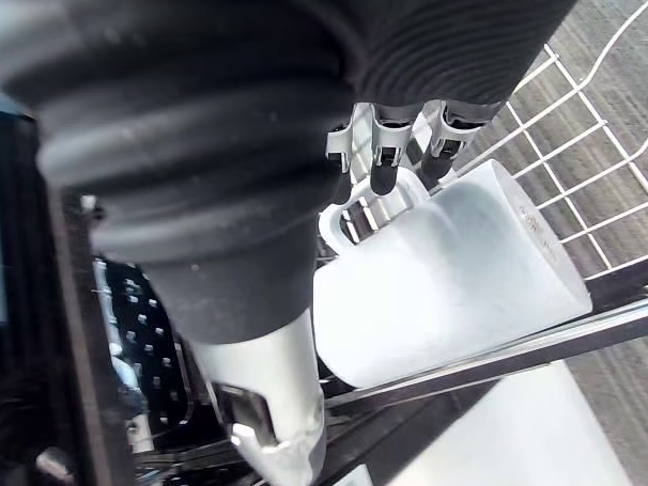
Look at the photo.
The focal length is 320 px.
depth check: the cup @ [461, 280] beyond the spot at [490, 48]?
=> Yes
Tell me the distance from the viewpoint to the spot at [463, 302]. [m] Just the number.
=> 0.139
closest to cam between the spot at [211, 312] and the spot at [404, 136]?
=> spot at [211, 312]
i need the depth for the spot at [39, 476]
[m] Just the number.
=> 0.097
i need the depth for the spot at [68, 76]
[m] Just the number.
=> 0.042
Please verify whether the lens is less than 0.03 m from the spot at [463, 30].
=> No
